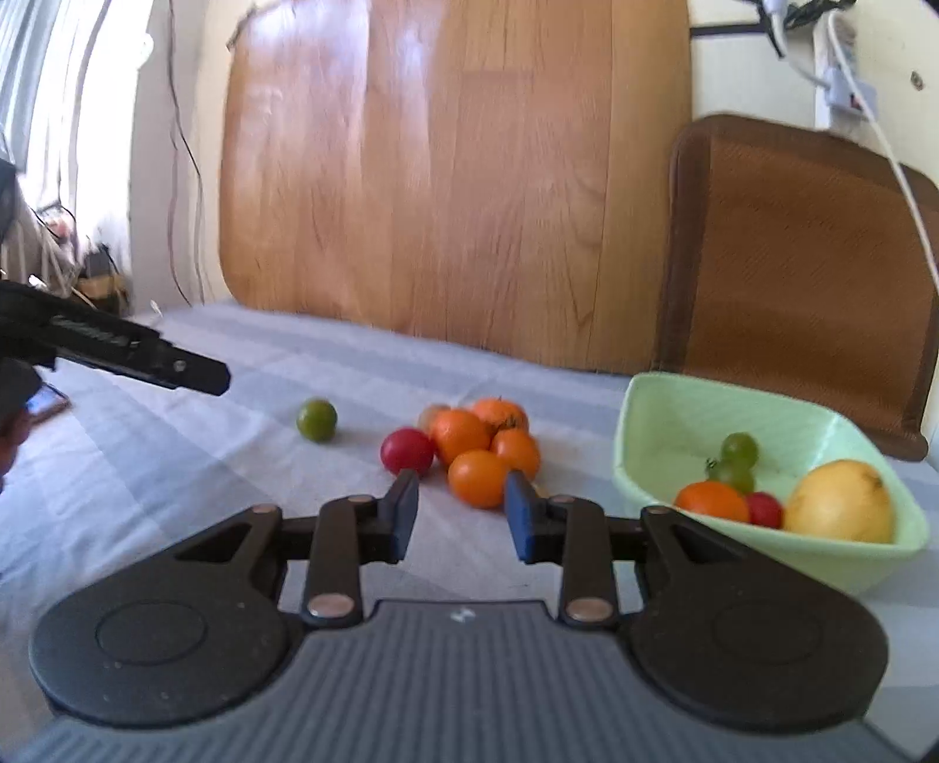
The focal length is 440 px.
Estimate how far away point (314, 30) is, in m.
0.480
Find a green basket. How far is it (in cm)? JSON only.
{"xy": [676, 422], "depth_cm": 27.3}
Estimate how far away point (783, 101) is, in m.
0.291
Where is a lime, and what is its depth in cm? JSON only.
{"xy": [317, 417], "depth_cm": 27.2}
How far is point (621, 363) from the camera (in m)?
0.454
